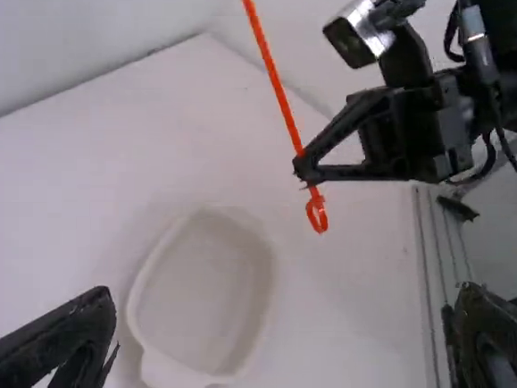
Q: What's the distance between the gripper's fingertips and the white dish located at (197, 312) in centimetres?
A: My estimate: 32.6 cm.
